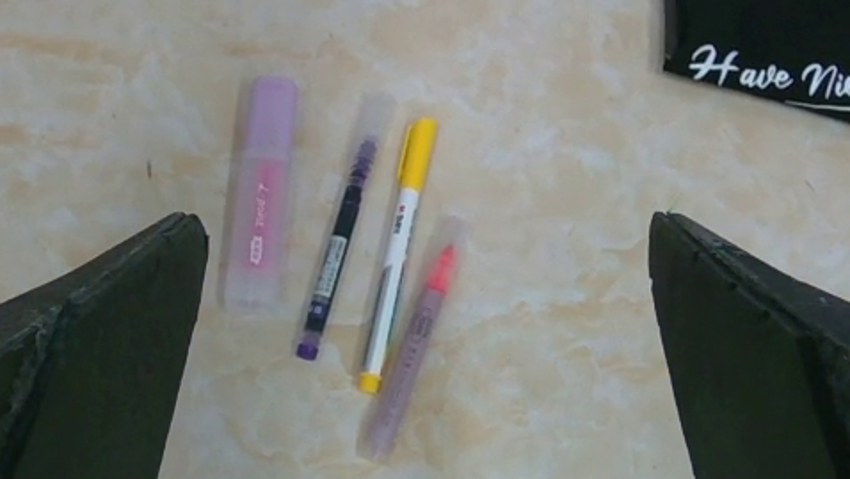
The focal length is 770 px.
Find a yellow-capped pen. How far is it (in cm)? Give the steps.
Location: (420, 138)
Endpoints: (362, 391), (424, 119)
Size in pixels = sqrt((424 - 362)^2 + (391 - 119)^2) = 279 px
Actual size: about 13.9 cm
Distance = focal length * actual size / size in pixels = 770 * 13.9 / 279 = 38.4 cm
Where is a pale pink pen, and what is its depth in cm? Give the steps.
Location: (393, 399)
Endpoints: (373, 458), (456, 219)
Size in pixels = sqrt((456 - 373)^2 + (458 - 219)^2) = 253 px
Actual size: about 12.0 cm
Distance = focal length * actual size / size in pixels = 770 * 12.0 / 253 = 36.5 cm
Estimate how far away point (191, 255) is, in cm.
13.9
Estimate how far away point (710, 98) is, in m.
0.464
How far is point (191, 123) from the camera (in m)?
0.389
